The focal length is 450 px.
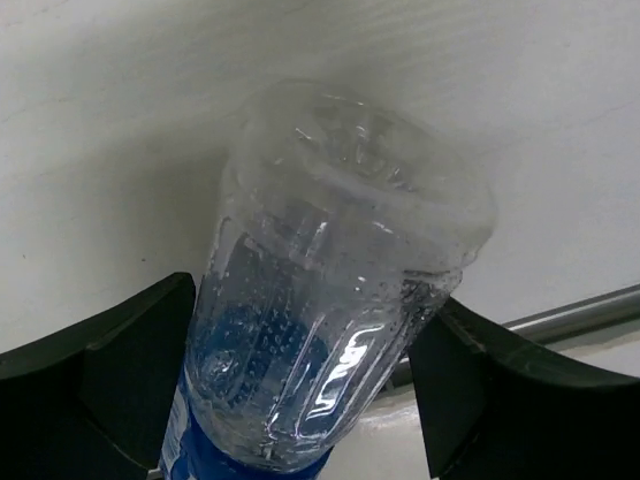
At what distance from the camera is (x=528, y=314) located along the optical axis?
7.89 inches

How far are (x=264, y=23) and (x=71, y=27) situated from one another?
0.152 ft

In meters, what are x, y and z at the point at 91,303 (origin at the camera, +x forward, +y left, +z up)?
(0.165, 0.084, -0.023)

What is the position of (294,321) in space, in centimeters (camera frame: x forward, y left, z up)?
(11.3, 0.6, -2.0)

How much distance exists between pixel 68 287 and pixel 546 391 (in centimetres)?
15.5

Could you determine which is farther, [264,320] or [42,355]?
[264,320]

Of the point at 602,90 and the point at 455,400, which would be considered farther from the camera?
the point at 602,90

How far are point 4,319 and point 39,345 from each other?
0.335ft

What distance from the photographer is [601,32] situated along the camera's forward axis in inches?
4.83

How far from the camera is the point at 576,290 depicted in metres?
0.19

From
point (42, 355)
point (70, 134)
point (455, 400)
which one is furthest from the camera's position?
point (70, 134)

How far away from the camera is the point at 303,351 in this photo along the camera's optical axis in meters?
0.11

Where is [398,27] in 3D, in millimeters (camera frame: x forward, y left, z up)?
(115, -20, 55)

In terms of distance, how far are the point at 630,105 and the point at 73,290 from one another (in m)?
0.20

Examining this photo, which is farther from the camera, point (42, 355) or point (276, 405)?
point (276, 405)

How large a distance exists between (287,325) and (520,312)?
12.9cm

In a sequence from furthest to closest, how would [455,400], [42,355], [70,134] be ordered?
[70,134]
[455,400]
[42,355]

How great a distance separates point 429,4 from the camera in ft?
0.37

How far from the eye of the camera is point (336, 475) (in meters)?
0.27

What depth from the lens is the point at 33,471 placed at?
2.74 inches

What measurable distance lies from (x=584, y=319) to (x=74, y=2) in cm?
22.6

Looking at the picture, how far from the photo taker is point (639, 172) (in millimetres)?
156

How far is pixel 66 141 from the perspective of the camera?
0.408 feet
